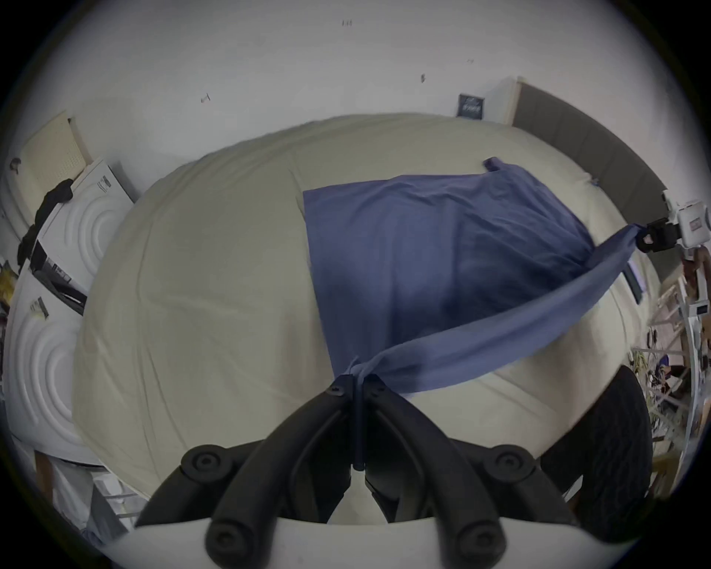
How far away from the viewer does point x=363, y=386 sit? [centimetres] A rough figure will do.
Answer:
Maybe 10 centimetres.
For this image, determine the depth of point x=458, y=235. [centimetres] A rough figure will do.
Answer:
Roughly 31 centimetres from the viewpoint.
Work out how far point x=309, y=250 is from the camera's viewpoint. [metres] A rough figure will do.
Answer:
The camera is 0.31 metres from point x=309, y=250.
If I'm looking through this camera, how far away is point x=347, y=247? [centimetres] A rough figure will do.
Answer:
About 31 centimetres.
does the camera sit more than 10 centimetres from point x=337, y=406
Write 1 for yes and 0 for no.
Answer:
0
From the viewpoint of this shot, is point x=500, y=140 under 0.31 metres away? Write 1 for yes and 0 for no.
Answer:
0
